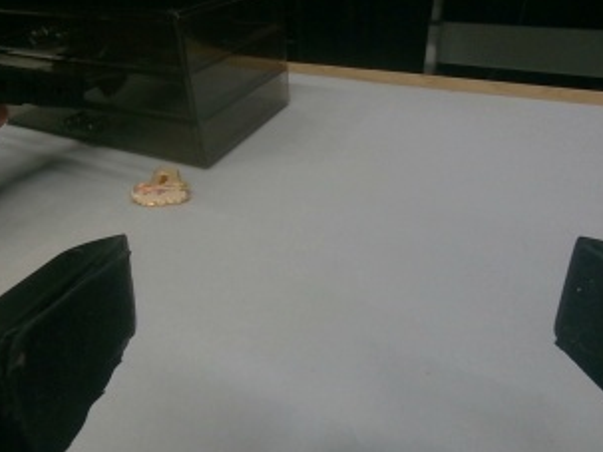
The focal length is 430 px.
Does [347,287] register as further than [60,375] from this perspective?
Yes

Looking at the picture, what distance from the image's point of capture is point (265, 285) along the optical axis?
0.725 ft

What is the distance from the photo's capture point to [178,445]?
0.518ft

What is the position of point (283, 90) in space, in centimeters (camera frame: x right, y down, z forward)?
(-1.6, -12.2, 39.1)

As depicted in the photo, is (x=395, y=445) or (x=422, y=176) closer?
(x=395, y=445)

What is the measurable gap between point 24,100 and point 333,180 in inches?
7.77

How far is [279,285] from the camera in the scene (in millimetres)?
220

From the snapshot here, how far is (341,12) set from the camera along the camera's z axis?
5.476 ft

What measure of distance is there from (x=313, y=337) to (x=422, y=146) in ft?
0.648

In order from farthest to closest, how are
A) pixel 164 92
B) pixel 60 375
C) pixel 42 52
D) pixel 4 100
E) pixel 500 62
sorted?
pixel 500 62 > pixel 42 52 > pixel 164 92 > pixel 4 100 > pixel 60 375

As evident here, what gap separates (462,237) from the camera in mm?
244

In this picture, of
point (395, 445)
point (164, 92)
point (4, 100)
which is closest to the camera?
point (395, 445)

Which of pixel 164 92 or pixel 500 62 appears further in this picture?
pixel 500 62

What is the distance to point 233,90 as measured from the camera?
1.059ft

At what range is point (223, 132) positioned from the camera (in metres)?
0.322

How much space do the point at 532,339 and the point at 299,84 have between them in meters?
0.344

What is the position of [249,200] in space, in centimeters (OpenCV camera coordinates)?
(-3.4, -1.7, 28.3)

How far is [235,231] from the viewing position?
0.842 feet

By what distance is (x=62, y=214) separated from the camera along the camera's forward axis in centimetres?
27.9

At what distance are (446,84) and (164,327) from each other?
418 millimetres

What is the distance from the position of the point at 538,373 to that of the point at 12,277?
26.2cm

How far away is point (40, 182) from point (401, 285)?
0.265m

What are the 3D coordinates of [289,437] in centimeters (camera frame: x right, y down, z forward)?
(-0.4, 7.8, 15.8)
